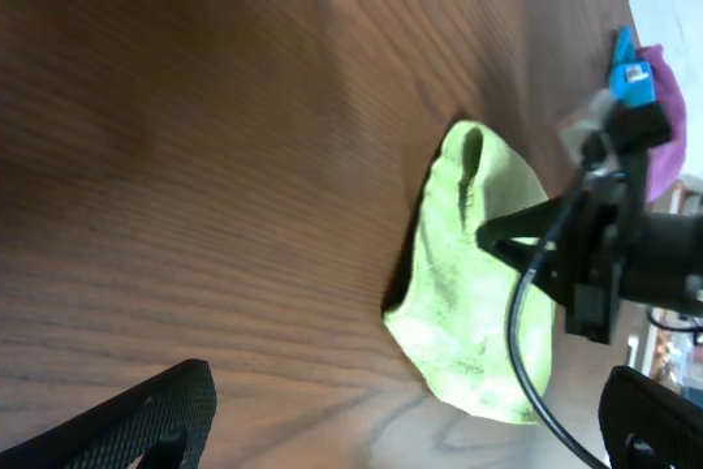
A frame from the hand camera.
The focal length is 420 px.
Query: How far is the cloth located at (445, 321) in front of your fingers, counting only the gripper's forward direction (centimetres)? Digits only.
Result: 18.0
Query: how far left or right do the fingers have to go to be in line with the cloth located at (445, 321)
In centimetres, please.
Result: 3.1 right
